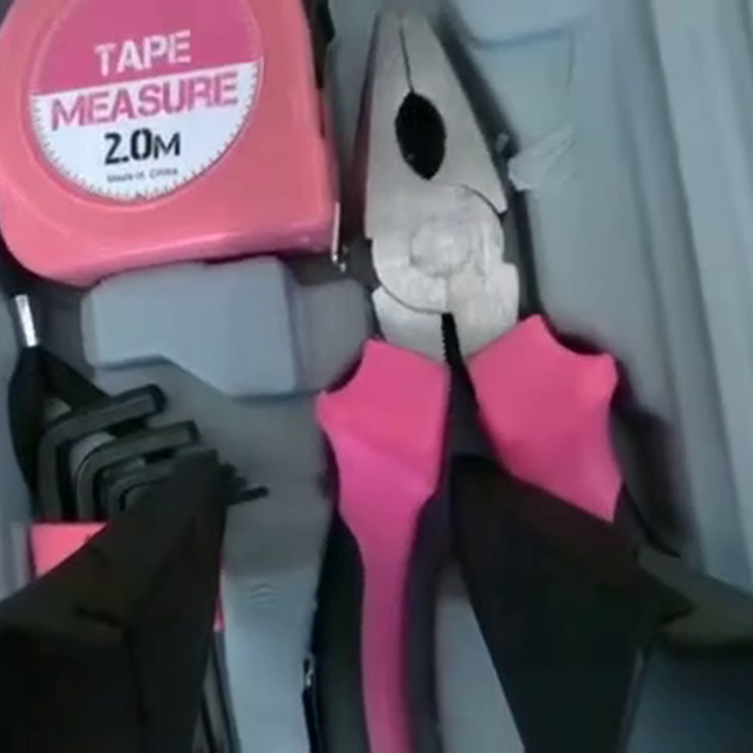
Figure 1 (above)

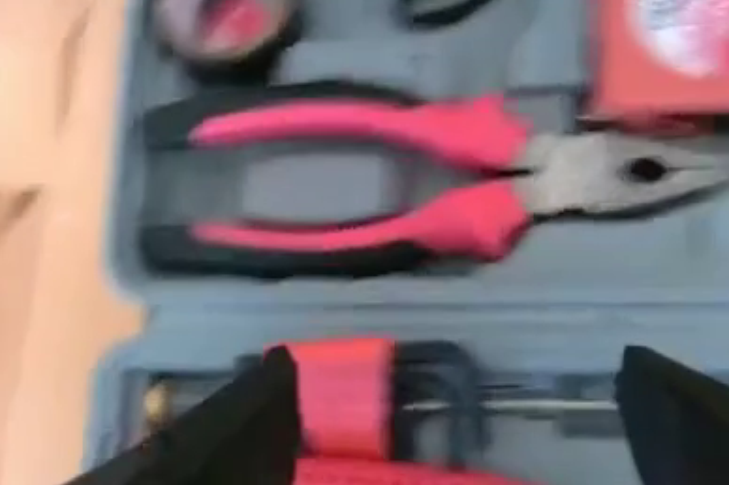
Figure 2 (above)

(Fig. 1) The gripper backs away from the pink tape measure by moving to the right.
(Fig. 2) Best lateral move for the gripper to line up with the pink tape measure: right.
